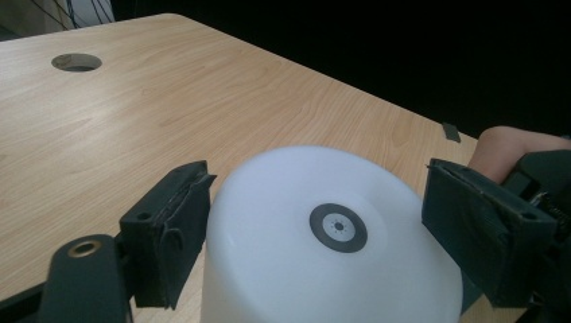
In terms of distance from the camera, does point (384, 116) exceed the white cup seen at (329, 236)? Yes.
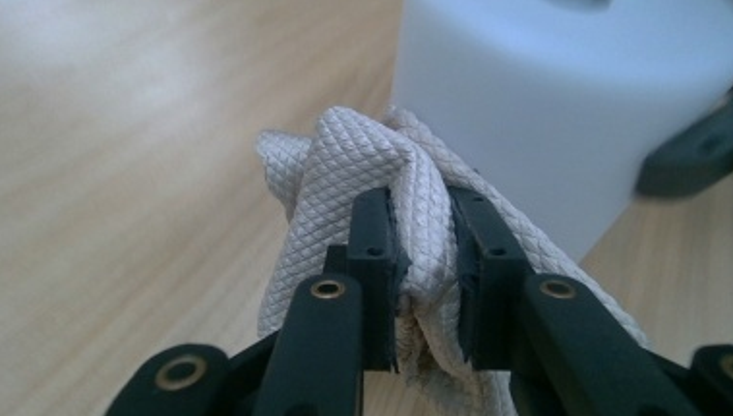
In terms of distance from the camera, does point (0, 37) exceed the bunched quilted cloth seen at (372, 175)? Yes.
